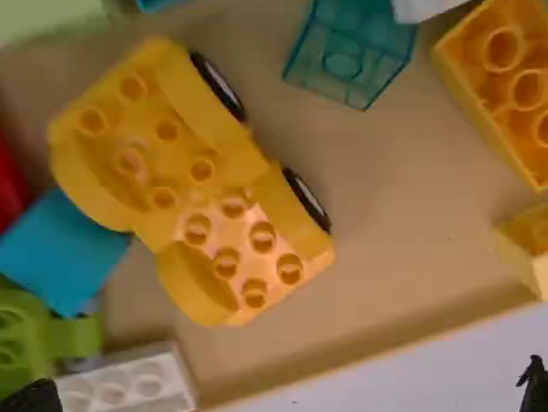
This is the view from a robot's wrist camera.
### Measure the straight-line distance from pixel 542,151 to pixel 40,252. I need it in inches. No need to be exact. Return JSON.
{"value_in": 7}

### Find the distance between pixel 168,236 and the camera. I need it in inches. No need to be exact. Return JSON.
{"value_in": 6}

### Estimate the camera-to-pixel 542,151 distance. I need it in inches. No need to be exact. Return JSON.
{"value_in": 6}

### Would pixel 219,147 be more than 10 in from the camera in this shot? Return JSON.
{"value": false}

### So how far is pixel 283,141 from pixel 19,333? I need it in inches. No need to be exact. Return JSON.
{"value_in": 5}

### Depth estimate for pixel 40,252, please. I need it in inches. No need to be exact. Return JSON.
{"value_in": 6}

